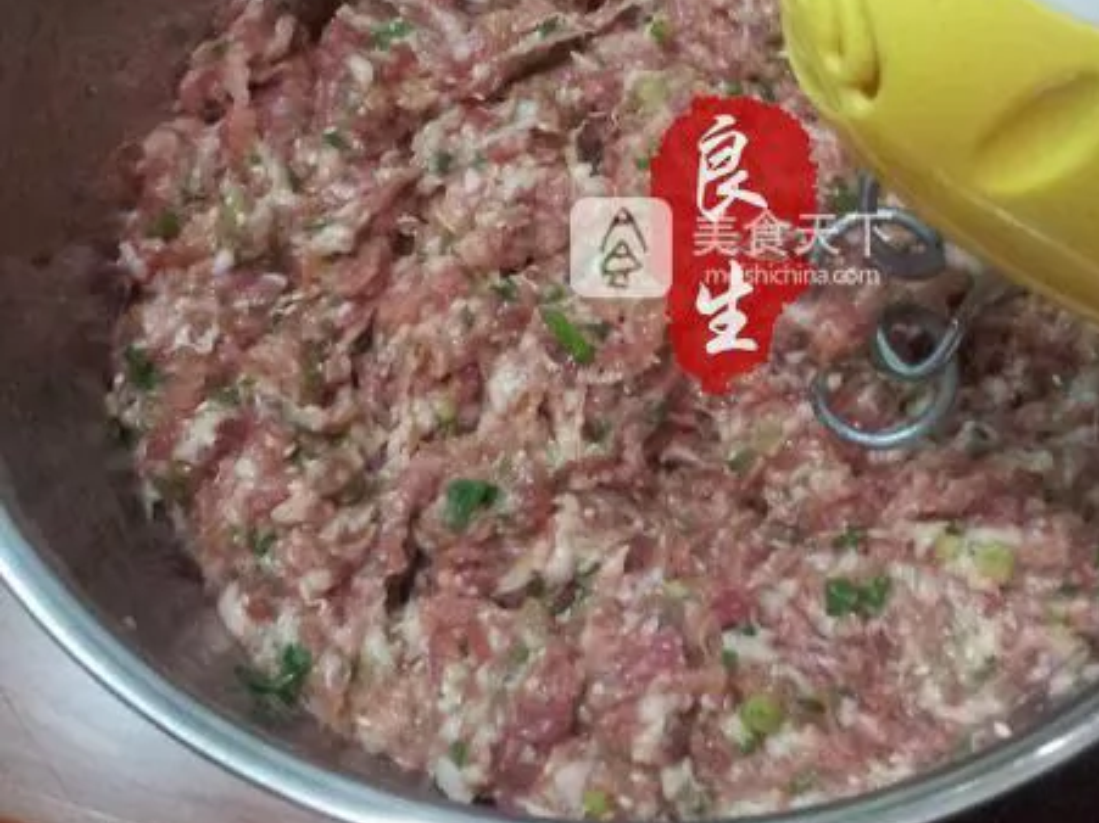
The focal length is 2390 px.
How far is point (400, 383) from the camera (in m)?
0.54
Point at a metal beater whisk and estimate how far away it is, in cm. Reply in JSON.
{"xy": [902, 322], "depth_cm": 54.6}
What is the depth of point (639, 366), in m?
0.54
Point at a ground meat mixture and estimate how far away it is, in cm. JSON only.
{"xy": [571, 432], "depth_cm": 53.2}
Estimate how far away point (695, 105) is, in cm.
57.2
